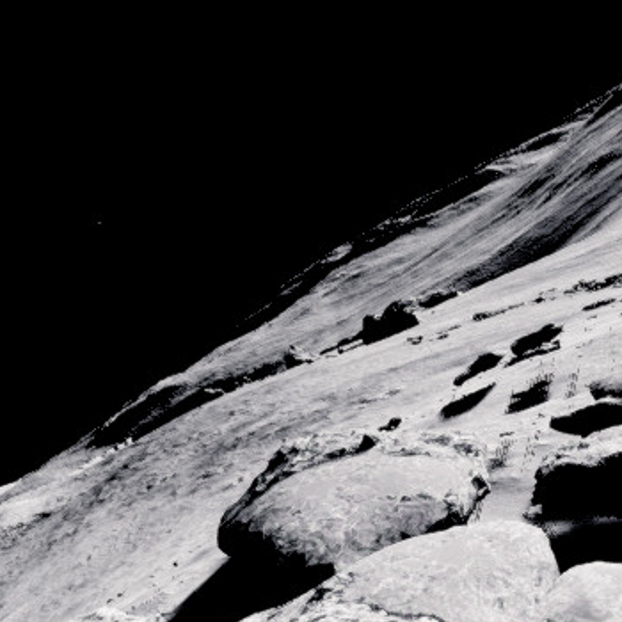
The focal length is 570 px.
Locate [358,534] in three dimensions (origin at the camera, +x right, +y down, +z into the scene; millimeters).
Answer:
(247, 1147, 2820)

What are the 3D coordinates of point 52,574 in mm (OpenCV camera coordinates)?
(-9556, 9971, 21653)

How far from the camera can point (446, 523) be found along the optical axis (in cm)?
296

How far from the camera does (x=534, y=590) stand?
194cm

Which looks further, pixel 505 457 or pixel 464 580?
pixel 505 457

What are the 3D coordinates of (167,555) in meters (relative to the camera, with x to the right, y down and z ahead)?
(-2.91, 5.11, 11.79)

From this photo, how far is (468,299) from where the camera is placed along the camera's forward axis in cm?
5792

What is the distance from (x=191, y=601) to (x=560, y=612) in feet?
12.1

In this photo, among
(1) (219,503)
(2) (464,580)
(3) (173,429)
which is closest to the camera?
(2) (464,580)

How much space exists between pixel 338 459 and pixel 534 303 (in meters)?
33.1

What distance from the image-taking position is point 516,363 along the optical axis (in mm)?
11967

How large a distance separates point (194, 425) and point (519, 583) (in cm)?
4823

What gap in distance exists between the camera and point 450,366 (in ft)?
62.9

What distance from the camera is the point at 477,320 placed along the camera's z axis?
33.4 meters

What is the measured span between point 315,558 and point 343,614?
0.83 m

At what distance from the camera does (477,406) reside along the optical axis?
8.44m

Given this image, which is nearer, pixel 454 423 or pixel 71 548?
pixel 454 423

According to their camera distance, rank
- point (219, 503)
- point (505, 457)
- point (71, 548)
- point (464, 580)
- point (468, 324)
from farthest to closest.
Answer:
point (468, 324), point (71, 548), point (219, 503), point (505, 457), point (464, 580)

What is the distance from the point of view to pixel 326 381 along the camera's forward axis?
106 ft

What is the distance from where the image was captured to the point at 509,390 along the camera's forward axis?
846 cm

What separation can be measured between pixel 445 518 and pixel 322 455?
1432mm

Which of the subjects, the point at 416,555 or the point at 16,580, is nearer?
the point at 416,555

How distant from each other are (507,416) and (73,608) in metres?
10.8
